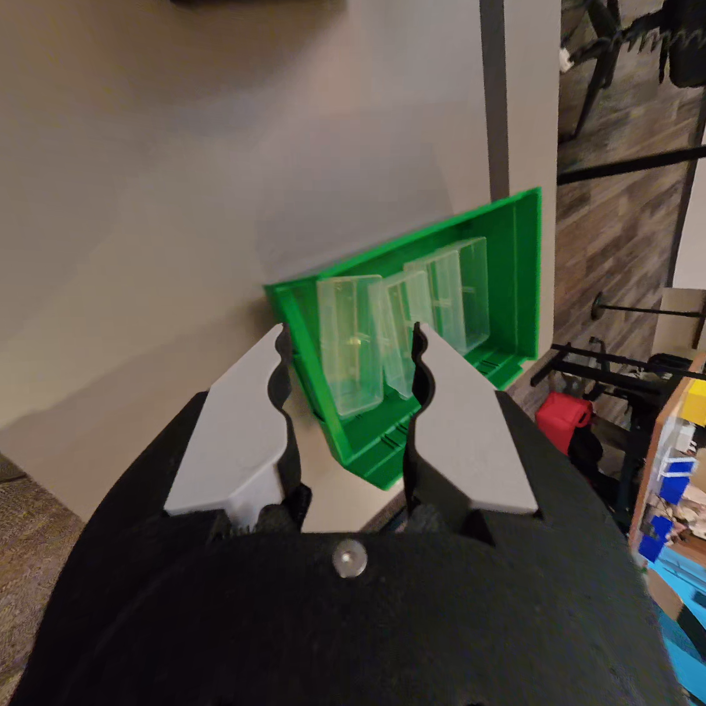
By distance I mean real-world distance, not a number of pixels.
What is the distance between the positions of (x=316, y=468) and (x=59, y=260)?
301 millimetres

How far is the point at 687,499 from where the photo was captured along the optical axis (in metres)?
2.23

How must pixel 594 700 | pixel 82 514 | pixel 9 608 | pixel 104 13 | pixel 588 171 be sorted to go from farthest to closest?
pixel 588 171
pixel 9 608
pixel 82 514
pixel 104 13
pixel 594 700

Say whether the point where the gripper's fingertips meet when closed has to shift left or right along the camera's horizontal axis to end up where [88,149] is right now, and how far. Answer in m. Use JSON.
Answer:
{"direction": "left", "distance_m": 0.171}

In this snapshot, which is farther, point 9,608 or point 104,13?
point 9,608

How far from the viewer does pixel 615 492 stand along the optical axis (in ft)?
7.83

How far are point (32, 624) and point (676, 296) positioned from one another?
606.6cm

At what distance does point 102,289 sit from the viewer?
0.691ft

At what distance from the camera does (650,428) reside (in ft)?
5.77

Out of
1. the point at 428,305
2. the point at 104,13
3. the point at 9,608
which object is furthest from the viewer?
the point at 9,608

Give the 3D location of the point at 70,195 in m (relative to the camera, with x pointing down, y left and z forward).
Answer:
(-0.102, 0.182, 0.191)

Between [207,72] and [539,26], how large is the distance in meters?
0.46

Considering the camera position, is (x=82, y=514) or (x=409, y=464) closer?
(x=409, y=464)

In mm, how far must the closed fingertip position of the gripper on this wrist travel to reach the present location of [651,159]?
2012

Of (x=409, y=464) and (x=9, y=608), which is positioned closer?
(x=409, y=464)

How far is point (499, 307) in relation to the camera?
1.319ft

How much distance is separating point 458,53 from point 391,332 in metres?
0.32

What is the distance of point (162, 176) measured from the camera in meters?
0.21

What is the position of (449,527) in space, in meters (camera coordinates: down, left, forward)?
(0.040, -0.022, 0.068)

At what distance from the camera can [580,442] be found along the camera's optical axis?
2.21 metres

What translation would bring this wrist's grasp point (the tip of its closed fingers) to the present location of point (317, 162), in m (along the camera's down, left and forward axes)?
(-0.162, 0.034, 0.122)

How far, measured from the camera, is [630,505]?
80.39 inches

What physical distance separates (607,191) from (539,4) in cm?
246.7

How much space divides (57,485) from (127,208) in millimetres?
211

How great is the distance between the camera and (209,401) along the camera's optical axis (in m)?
0.09

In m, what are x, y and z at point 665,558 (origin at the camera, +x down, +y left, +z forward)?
(3.392, -5.153, 4.892)

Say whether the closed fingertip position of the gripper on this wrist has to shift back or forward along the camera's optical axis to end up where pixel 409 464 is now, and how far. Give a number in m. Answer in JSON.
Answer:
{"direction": "back", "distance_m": 0.075}
